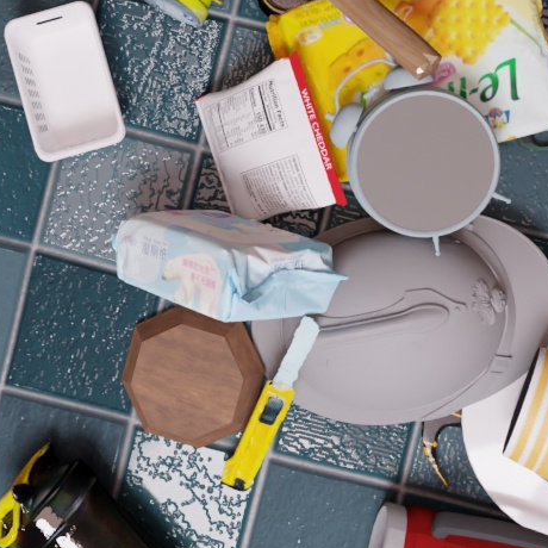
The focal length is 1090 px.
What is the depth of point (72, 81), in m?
0.951
